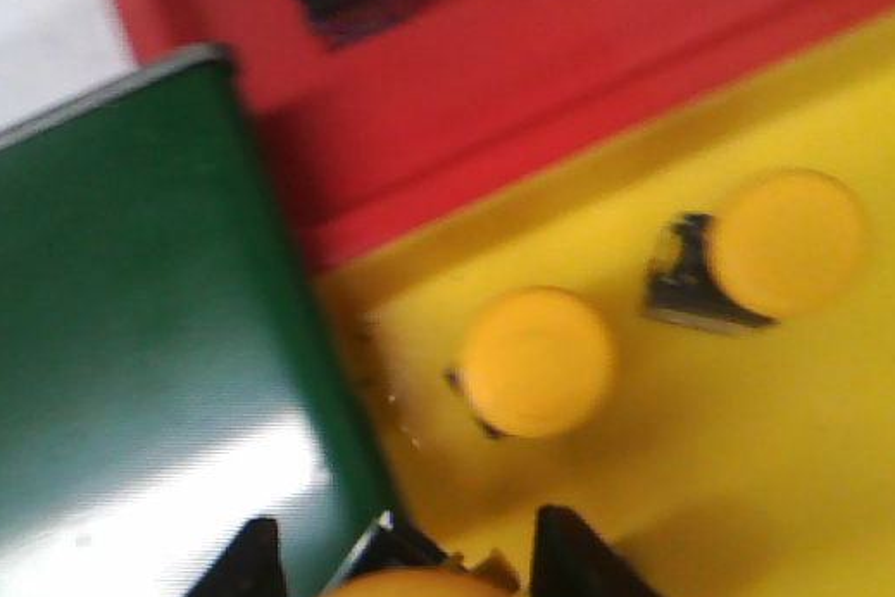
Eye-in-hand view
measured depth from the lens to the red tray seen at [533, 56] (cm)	29.2
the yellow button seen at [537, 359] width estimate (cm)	3.6
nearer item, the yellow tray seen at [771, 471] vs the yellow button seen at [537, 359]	yellow button
